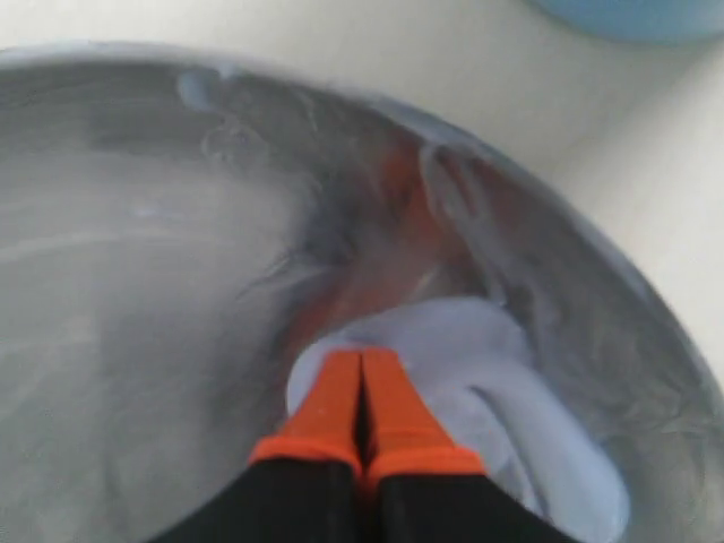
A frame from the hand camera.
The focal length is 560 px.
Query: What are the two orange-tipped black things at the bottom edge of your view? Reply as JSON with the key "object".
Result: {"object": "gripper fingers"}
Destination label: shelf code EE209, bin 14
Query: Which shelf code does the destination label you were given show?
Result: Shelf code EE209
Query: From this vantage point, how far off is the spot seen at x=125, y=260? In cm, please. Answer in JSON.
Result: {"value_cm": 11.8}
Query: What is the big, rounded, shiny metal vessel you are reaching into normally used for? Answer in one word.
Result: Mixing
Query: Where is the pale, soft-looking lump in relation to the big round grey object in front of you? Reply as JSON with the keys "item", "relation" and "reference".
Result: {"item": "pale soft-looking lump", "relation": "in", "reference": "big round grey object"}
